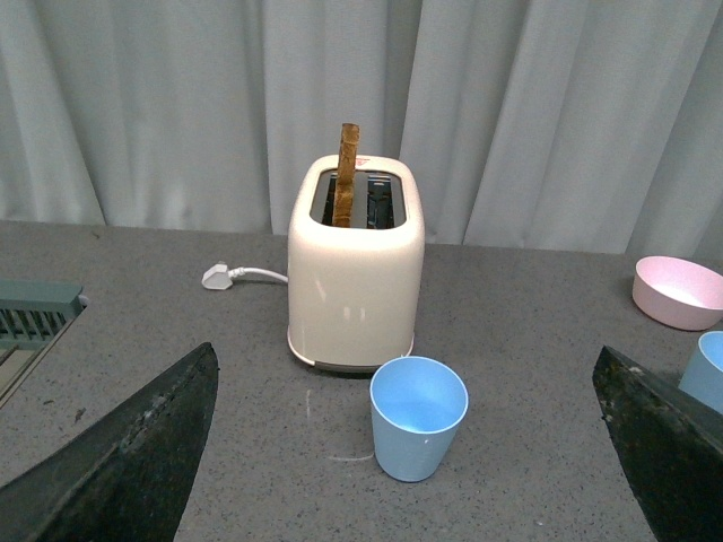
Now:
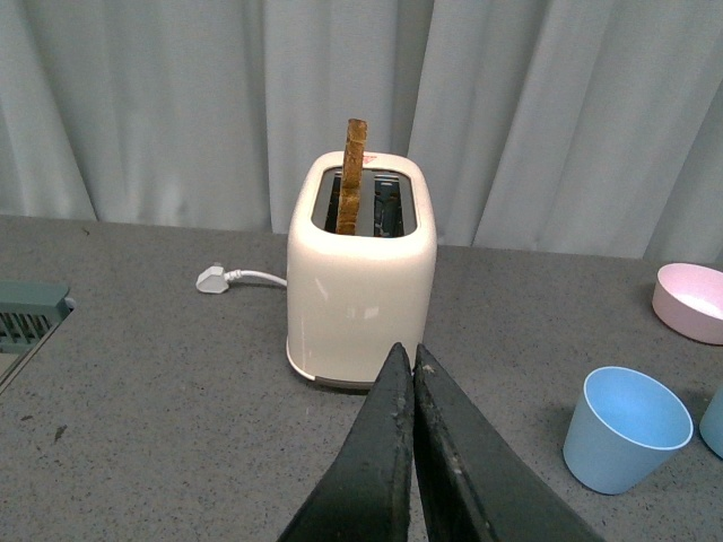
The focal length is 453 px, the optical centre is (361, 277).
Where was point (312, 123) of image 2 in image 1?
[309, 129]
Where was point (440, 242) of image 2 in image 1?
[431, 239]
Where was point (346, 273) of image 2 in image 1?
[341, 263]
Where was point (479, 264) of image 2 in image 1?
[469, 261]
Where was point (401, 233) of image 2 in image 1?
[392, 226]
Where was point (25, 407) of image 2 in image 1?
[46, 392]
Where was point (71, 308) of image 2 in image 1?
[85, 305]
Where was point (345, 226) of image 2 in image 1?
[340, 220]
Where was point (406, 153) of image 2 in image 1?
[397, 156]
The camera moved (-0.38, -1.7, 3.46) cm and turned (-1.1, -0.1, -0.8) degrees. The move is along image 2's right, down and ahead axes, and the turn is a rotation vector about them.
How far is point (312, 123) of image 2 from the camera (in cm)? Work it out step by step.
Same point in image 1: (309, 129)
Lens distortion: small
Without the rotation = (309, 129) rotated by (1.1, 0.1, 0.8) degrees = (312, 119)
Parallax in y = 119 − 123 = -4 px, too small to triangulate
Depth by eye ≈ 58.9 cm
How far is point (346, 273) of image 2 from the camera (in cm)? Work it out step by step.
Same point in image 1: (341, 263)
Lens distortion: small
Without the rotation = (341, 263) rotated by (1.1, 0.1, 0.8) degrees = (342, 254)
Parallax in y = 254 − 273 = -19 px
Pixels from centre = 254 − 277 = -23 px
Depth = (focal length × move down − pixels from centre × move ahead) ÷ parallax = (453 × (-1.7) − (-23) × 3.46) ÷ (-19) = (-770.1 − (-79.58)) ÷ (-19) = -690.52 ÷ (-19) = 36.3 cm
